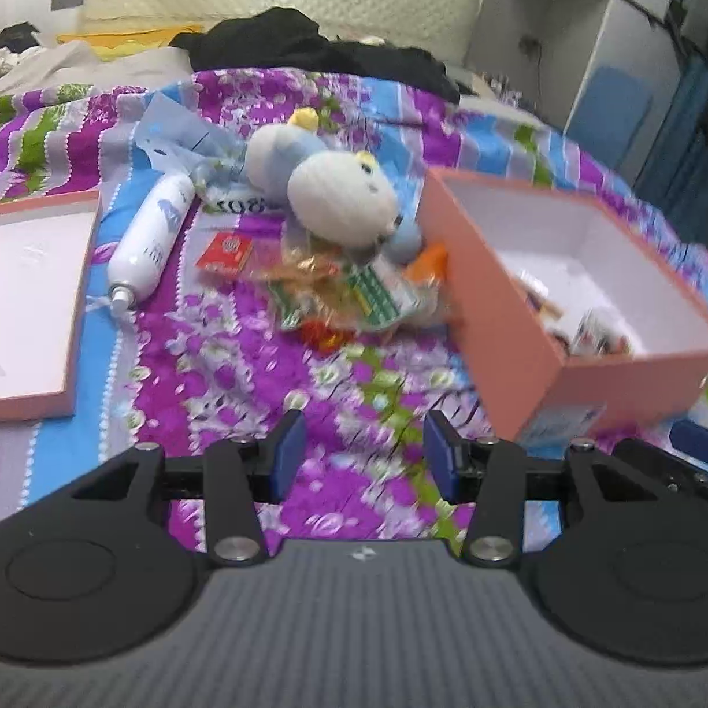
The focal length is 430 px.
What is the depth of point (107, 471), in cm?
7.7
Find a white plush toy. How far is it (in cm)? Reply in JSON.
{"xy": [338, 195], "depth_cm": 46.2}
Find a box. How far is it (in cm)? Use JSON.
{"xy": [499, 229], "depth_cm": 61.2}
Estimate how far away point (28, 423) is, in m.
0.27
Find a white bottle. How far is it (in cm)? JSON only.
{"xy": [140, 258], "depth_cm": 39.1}
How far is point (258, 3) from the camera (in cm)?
148.7
